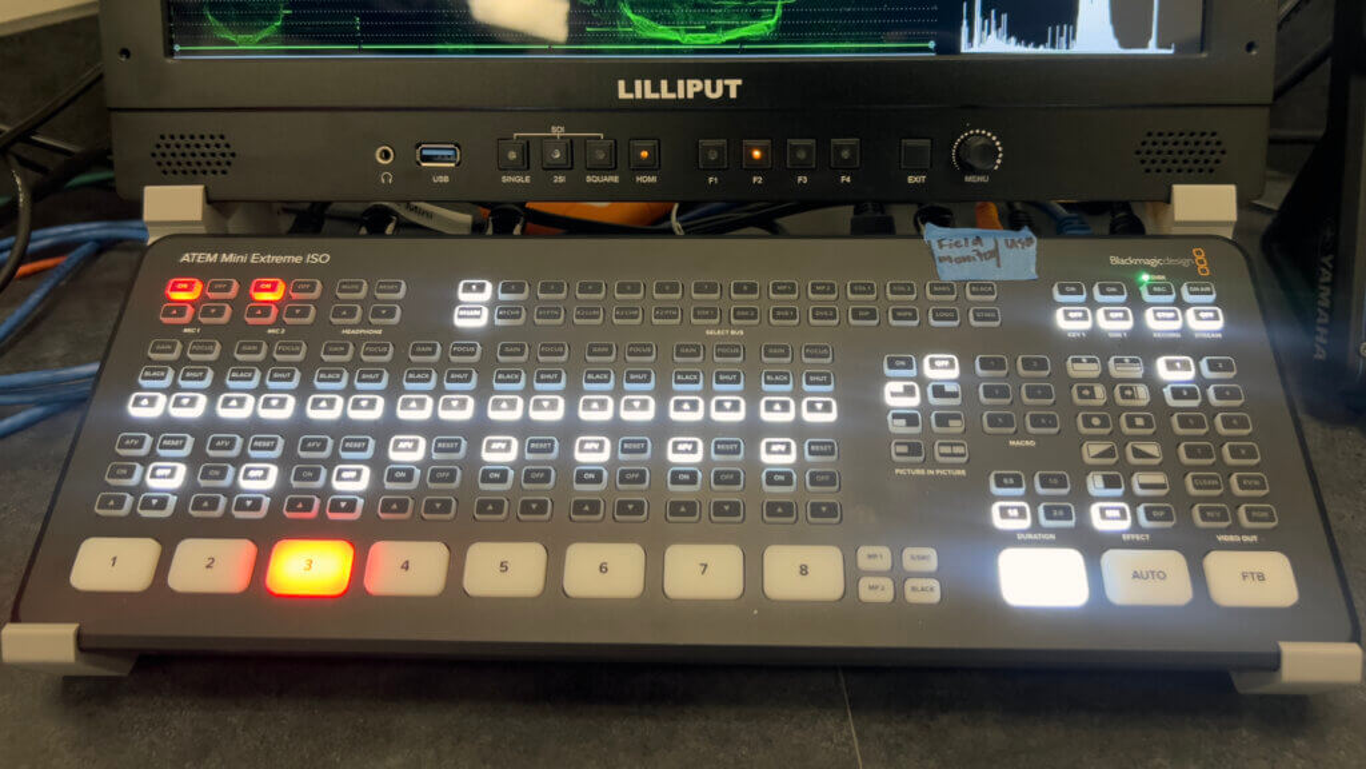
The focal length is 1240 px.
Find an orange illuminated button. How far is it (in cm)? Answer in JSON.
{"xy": [310, 566], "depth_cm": 35.0}
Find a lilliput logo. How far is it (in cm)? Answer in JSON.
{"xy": [679, 90], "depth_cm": 42.1}
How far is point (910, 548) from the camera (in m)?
0.35
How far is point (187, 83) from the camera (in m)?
0.42
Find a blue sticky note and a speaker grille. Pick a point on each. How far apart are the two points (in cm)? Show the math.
Blue sticky note: pixel (982, 254), depth ~ 40.0 cm
Speaker grille: pixel (1181, 152), depth ~ 41.9 cm
Gap in the image plane ~ 8.0 cm
Depth gap = 41.9 - 40.0 = 1.9 cm
Total distance = sqrt(gap in the image plane**2 + depth gap**2) = sqrt(8.0**2 + 1.9**2) = 8.2 cm
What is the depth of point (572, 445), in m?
0.37
